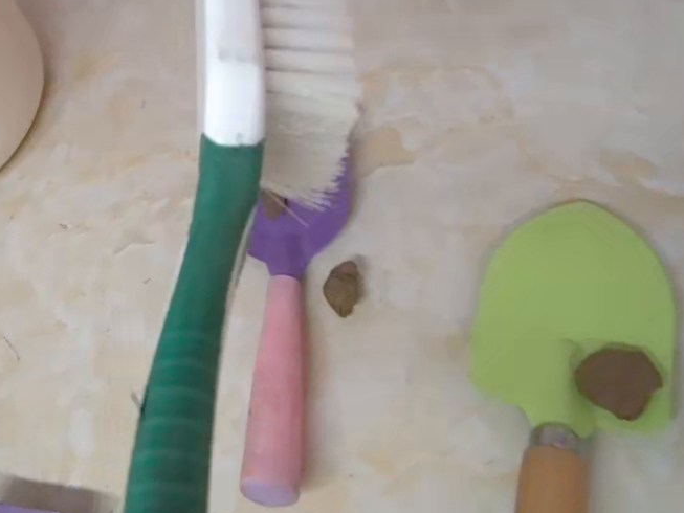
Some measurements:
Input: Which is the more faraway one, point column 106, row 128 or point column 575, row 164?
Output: Point column 106, row 128.
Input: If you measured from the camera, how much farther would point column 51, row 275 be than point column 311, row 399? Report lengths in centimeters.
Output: 5.8 centimeters.
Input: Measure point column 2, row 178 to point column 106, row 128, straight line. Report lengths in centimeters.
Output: 8.4 centimeters.
